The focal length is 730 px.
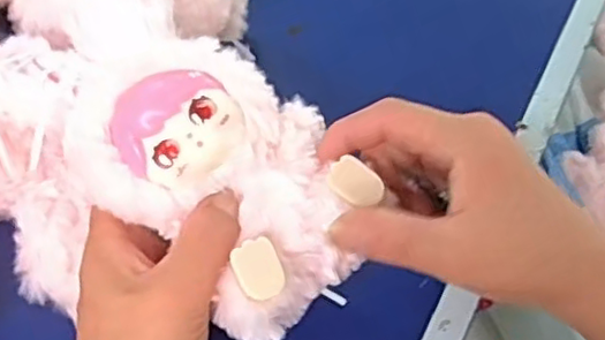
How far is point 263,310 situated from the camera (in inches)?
11.98

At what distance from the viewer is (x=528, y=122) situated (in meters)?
0.460

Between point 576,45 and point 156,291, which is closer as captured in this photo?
point 156,291

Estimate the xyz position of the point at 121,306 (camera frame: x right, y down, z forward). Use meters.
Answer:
(-0.076, 0.057, 0.307)

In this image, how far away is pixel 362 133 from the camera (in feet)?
1.080

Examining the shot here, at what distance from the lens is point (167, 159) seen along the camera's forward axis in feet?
1.052

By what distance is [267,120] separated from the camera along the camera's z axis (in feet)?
1.085

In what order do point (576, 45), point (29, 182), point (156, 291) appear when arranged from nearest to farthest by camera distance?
point (156, 291) → point (29, 182) → point (576, 45)

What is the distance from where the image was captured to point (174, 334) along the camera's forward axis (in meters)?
0.301

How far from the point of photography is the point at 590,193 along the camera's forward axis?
3.174ft

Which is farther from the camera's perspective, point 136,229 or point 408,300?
point 408,300

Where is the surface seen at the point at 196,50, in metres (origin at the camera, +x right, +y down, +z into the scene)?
(-0.050, -0.056, 0.342)

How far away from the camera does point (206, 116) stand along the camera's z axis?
32.4 centimetres

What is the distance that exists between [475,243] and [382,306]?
103 mm

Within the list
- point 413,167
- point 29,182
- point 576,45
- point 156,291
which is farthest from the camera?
point 576,45

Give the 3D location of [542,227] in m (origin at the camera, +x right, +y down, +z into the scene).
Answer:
(0.102, 0.025, 0.310)

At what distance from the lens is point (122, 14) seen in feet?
1.266

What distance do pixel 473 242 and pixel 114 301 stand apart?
0.502 feet

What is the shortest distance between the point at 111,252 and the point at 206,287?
4.8cm

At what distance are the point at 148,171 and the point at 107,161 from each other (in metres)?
0.020

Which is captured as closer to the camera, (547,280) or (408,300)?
(547,280)

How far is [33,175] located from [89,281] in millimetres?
99

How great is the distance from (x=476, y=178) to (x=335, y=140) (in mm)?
66
